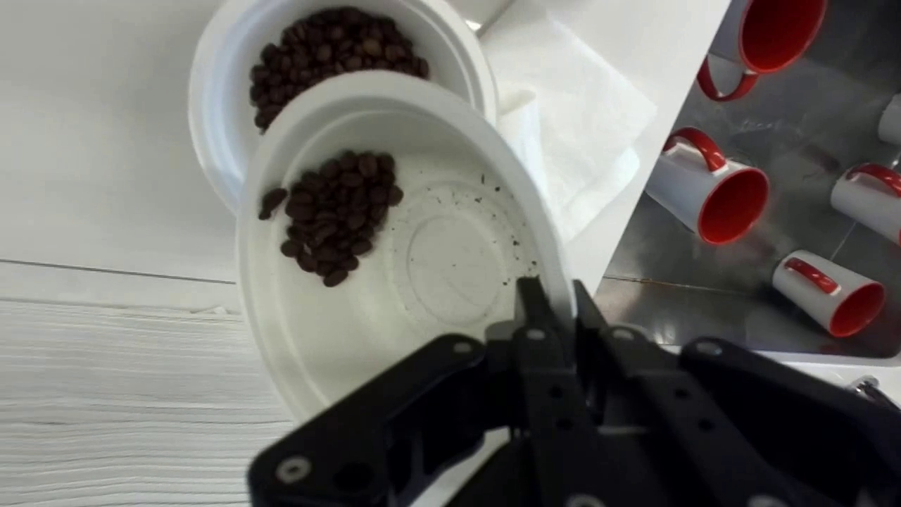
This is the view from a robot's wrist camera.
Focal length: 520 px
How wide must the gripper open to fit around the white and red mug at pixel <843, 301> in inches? 3.2
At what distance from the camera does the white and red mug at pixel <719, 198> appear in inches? 22.8
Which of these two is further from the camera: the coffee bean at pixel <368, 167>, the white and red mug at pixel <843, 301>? white and red mug
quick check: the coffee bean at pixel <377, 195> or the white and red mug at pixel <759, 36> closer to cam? coffee bean
